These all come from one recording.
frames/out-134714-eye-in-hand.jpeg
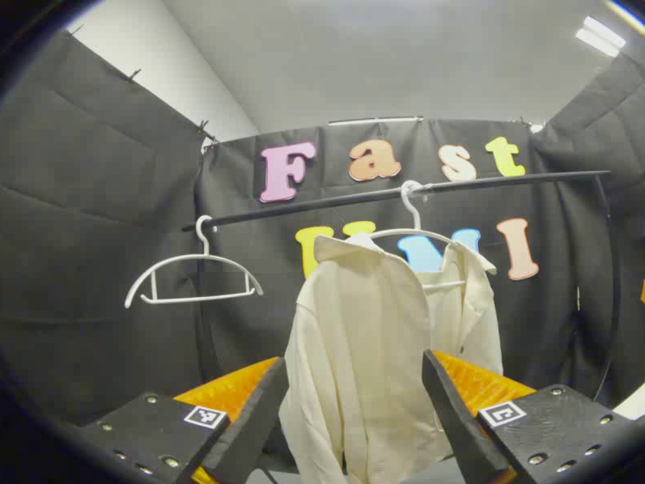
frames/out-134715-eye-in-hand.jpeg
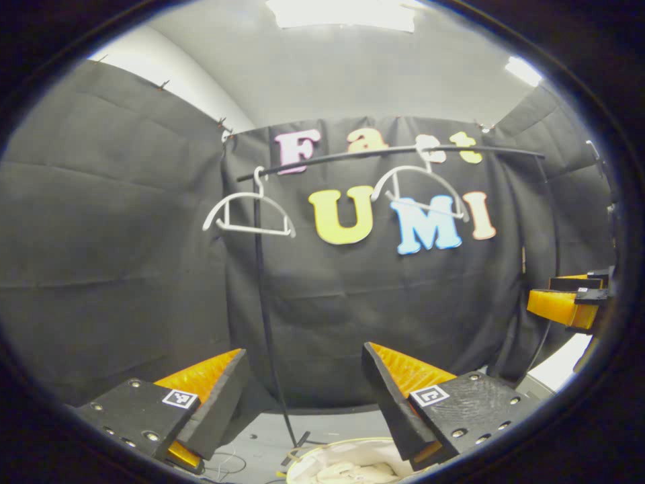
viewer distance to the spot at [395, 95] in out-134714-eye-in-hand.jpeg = 221.1 cm
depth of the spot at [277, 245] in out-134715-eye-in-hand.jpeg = 104.3 cm
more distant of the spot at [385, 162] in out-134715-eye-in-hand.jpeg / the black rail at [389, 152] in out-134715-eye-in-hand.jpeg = the spot at [385, 162] in out-134715-eye-in-hand.jpeg
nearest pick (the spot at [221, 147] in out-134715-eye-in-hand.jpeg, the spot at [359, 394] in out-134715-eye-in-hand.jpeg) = the spot at [359, 394] in out-134715-eye-in-hand.jpeg
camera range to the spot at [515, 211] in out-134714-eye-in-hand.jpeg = 81.7 cm
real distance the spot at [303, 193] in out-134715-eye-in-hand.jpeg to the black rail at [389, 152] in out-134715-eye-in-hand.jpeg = 66.6 cm
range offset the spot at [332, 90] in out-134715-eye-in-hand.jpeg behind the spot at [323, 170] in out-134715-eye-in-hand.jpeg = 89.9 cm
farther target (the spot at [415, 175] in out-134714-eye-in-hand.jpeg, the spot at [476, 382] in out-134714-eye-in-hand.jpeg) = the spot at [415, 175] in out-134714-eye-in-hand.jpeg
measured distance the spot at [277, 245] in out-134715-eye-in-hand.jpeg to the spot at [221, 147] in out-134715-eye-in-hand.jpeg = 92.7 cm
